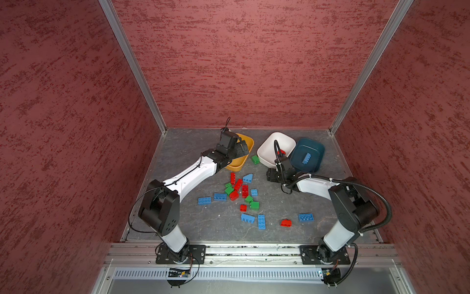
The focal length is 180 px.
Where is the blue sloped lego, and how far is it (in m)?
(248, 178), 0.970 m
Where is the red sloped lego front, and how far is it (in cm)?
(287, 223), 83.7 cm
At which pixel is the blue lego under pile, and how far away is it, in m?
(218, 196), 0.912 m
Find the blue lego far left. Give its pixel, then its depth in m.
(202, 200), 0.901 m
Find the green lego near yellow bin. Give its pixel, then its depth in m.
(255, 159), 1.051 m
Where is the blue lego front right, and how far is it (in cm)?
(303, 217), 84.4 cm
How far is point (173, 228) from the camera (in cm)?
50.0
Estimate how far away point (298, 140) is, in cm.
109.0
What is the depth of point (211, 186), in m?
0.969
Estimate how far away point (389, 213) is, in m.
0.434
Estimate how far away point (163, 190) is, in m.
0.490
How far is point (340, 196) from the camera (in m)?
0.486
